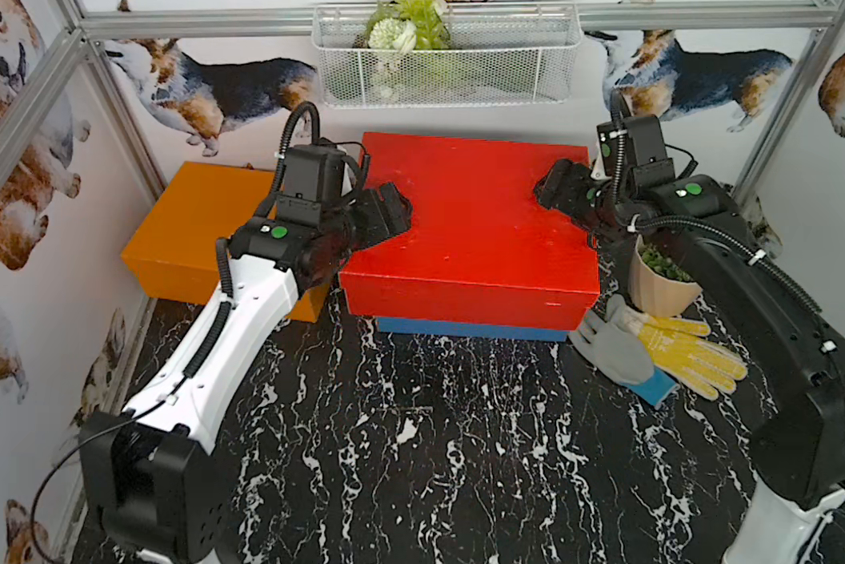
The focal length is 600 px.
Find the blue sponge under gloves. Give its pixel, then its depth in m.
(658, 386), 0.974 m
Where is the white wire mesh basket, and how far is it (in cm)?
(522, 53), 85.7 cm
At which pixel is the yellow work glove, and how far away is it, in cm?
(671, 345), 101.9 cm
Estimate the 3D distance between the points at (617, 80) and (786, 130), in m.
0.332
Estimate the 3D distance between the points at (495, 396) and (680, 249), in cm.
48.0
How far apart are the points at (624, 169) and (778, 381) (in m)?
0.254
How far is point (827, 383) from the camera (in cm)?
47.6
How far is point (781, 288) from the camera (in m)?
0.525
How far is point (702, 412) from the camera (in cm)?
95.0
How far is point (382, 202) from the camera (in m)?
0.741
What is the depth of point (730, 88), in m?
1.082
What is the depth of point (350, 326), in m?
1.067
